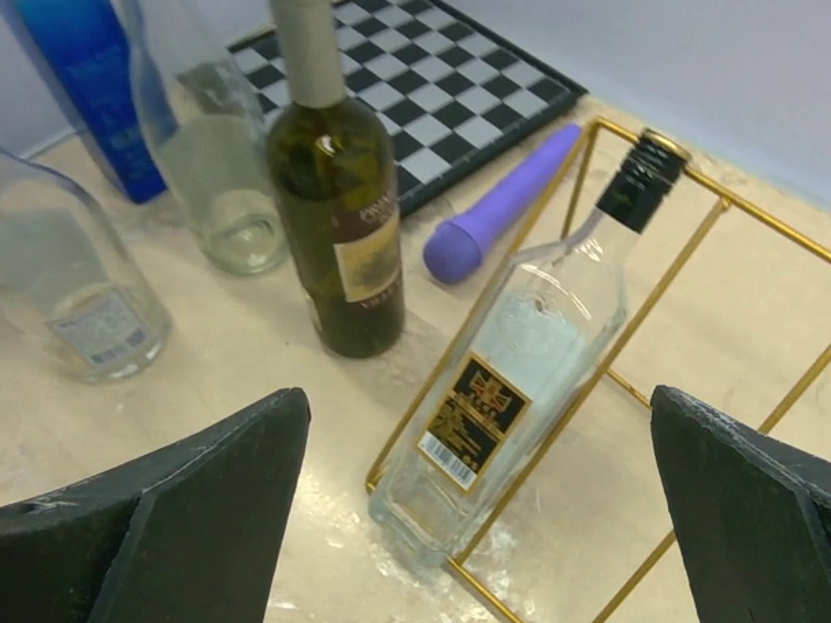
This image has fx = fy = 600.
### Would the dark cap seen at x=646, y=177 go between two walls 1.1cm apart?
No.

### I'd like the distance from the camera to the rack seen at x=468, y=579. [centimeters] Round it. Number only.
39

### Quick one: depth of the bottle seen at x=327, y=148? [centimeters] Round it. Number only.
31

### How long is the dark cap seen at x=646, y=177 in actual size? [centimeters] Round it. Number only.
4

